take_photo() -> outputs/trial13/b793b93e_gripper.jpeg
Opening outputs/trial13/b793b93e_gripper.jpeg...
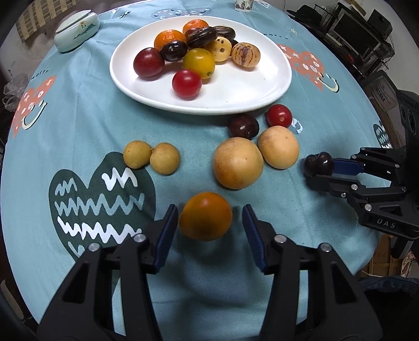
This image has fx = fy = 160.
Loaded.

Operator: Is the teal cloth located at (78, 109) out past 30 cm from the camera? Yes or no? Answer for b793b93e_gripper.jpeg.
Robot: no
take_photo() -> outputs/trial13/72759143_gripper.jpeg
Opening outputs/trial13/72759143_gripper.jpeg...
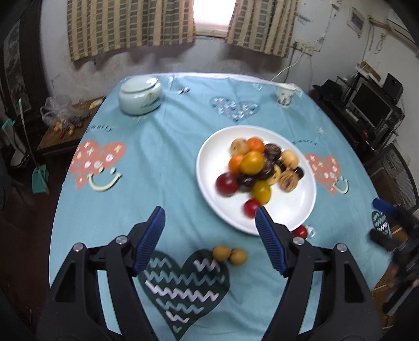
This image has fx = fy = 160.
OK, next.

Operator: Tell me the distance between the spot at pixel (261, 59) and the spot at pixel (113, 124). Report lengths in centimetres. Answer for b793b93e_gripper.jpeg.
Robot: 23.6
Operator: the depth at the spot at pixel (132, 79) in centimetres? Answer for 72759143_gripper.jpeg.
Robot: 37.8
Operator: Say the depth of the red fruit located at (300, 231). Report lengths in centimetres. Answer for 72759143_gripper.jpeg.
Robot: 23.4
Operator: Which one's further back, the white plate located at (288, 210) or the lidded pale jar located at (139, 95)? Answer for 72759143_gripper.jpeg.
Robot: lidded pale jar
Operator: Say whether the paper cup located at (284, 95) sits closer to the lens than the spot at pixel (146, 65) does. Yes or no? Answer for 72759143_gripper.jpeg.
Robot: yes
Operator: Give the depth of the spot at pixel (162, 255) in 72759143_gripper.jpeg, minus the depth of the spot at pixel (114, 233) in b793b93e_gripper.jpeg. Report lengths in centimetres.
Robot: 9.2
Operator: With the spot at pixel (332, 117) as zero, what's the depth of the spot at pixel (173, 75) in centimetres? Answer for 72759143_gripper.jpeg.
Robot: -36.2
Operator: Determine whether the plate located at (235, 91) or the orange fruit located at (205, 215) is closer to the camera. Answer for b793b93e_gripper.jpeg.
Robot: orange fruit
